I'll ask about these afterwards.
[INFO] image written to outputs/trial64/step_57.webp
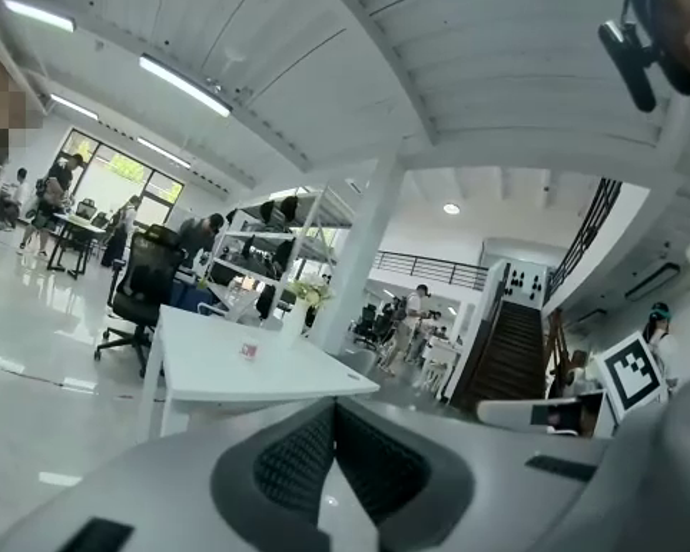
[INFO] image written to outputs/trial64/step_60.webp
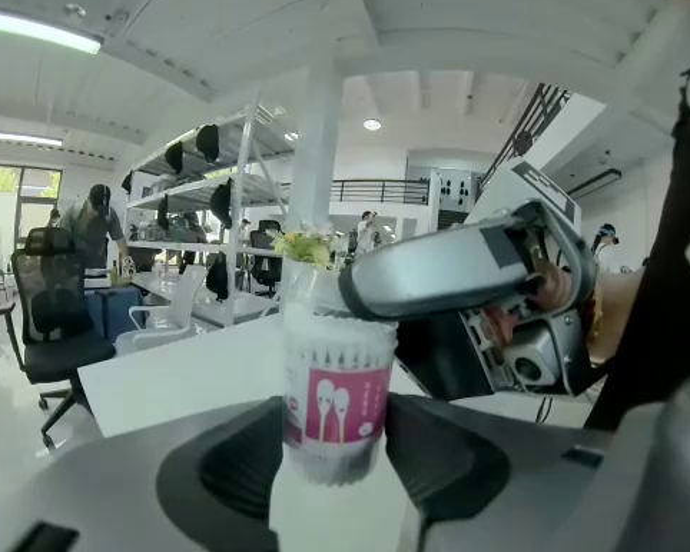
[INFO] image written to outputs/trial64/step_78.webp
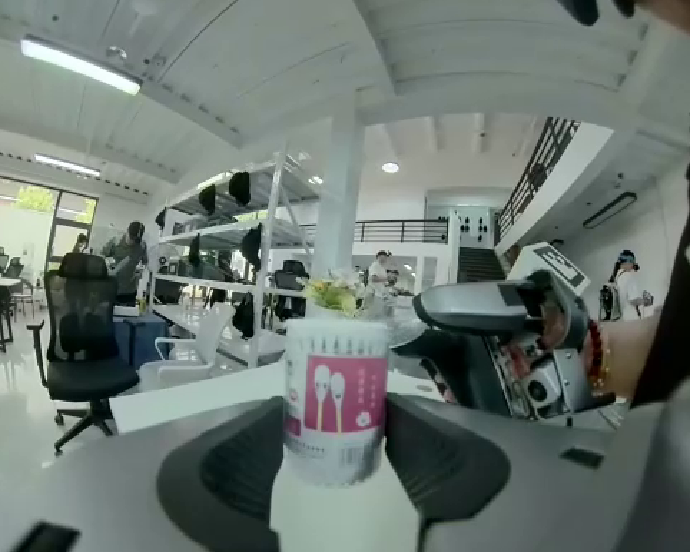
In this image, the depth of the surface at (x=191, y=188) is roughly three hundred twelve centimetres.
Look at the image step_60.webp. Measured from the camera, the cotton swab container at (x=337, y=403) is eight centimetres away.
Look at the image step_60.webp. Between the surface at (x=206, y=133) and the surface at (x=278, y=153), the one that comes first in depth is the surface at (x=206, y=133).
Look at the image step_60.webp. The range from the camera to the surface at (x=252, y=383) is thirty-six centimetres.
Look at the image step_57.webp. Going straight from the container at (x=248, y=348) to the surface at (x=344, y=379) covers forty-two centimetres.
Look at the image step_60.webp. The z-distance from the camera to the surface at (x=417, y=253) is eight centimetres.
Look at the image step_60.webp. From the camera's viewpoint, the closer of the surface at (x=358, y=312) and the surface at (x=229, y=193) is the surface at (x=358, y=312).
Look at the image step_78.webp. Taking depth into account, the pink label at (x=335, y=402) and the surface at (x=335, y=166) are one hundred seventy-six centimetres apart.
